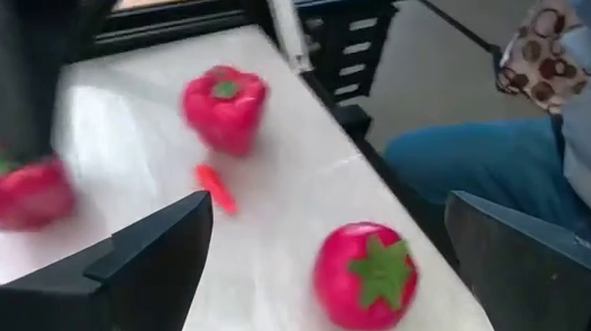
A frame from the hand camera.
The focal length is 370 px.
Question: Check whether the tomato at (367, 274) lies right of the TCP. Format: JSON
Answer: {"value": true}

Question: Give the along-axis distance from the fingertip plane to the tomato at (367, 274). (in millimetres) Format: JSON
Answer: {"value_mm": 71}

